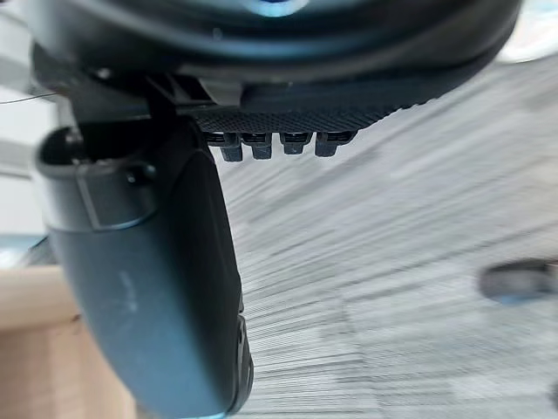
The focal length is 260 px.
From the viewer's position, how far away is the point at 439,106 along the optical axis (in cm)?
55.5

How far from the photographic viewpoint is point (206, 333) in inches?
2.50

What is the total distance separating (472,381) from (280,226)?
1.781ft

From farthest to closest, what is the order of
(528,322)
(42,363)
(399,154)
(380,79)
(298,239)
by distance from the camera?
(42,363) → (298,239) → (399,154) → (528,322) → (380,79)

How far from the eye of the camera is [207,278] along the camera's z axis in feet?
0.203

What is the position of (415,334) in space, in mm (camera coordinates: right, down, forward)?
(277, 255, 552)

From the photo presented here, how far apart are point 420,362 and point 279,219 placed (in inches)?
18.92

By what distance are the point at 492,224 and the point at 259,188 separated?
595mm

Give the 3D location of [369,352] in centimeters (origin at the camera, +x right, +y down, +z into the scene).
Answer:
(19.8, 32.0, 60.5)

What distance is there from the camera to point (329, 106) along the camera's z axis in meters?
0.063

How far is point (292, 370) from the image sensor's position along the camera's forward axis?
28.60 inches

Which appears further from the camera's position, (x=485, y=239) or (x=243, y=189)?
(x=243, y=189)

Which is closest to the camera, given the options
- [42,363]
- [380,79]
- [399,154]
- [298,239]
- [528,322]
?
[380,79]

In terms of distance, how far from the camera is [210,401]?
0.070 metres

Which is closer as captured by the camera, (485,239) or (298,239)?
(485,239)

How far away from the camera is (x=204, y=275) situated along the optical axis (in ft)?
0.200

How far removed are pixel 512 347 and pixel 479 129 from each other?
0.402 metres

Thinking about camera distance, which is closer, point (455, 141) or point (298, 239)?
point (455, 141)

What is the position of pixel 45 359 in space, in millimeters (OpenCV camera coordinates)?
(-856, 531, 944)

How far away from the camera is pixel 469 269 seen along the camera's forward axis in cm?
50.5

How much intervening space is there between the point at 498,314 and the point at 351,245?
11.77 inches

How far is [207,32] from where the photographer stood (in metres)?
0.044

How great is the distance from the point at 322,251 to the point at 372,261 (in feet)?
0.440
